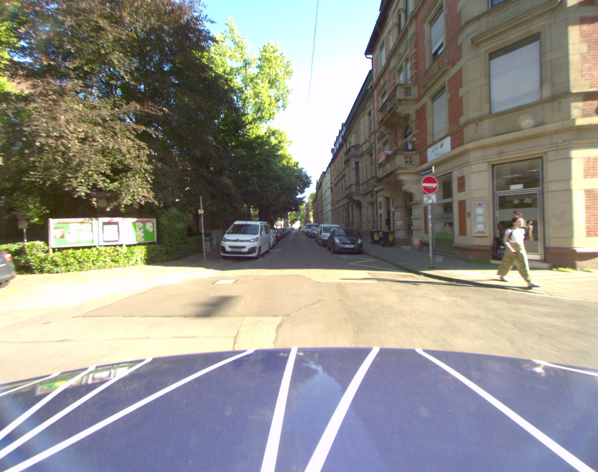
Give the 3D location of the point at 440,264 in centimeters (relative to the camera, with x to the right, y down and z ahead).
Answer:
(522, 105, 911)

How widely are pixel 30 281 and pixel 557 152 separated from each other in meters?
17.2

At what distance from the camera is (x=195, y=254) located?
13509mm

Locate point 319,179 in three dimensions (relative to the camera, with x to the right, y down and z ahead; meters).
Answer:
(5.40, -14.65, 61.97)

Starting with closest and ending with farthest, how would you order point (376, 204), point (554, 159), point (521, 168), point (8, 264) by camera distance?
point (8, 264), point (554, 159), point (521, 168), point (376, 204)

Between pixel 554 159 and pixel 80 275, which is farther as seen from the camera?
pixel 80 275

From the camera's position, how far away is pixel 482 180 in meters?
8.38

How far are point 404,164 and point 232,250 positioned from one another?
948 centimetres

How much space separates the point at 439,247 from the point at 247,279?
8.56 meters

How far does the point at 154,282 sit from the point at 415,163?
12553mm

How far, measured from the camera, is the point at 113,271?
9367 mm

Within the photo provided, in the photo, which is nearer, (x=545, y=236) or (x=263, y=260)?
(x=545, y=236)

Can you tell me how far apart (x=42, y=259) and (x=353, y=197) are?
2049 cm

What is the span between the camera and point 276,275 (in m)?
8.43

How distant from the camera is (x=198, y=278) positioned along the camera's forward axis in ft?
27.5

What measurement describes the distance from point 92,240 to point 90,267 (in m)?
1.02

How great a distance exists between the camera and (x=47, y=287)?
7400 mm

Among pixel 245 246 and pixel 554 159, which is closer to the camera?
pixel 554 159

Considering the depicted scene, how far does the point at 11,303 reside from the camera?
232 inches

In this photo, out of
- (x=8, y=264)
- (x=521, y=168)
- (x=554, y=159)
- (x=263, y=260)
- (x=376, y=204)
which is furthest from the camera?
(x=376, y=204)

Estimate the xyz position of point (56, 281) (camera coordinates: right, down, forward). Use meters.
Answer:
(-8.18, 1.54, 8.09)

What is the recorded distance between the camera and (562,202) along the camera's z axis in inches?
280

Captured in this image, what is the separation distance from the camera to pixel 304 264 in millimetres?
10679
